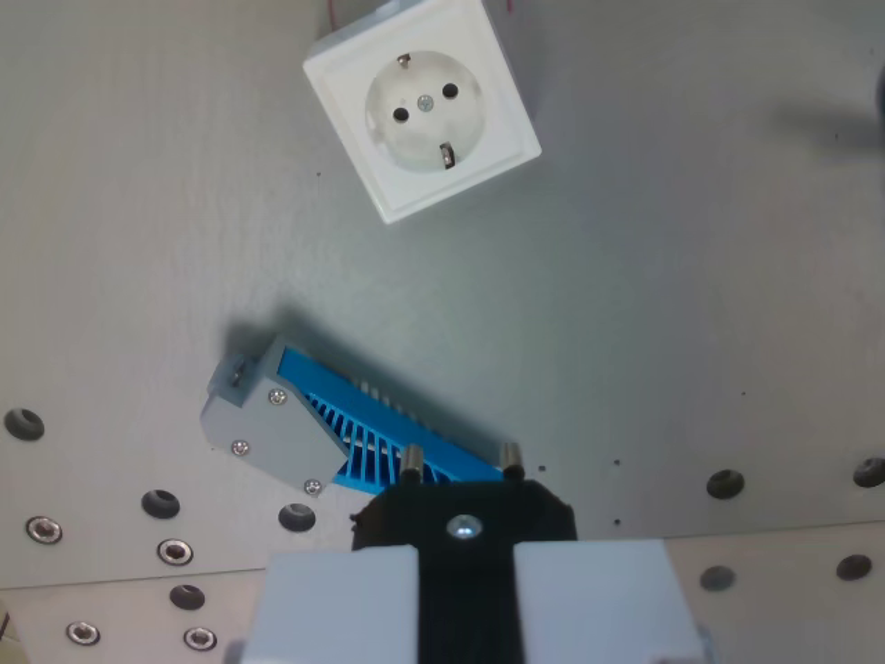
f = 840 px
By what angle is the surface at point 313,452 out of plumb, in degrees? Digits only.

87

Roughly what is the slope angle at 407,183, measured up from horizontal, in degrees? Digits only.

2

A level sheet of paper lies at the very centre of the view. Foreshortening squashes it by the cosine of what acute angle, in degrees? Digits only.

26

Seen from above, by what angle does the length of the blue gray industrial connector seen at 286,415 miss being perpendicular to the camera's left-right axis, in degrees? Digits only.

54

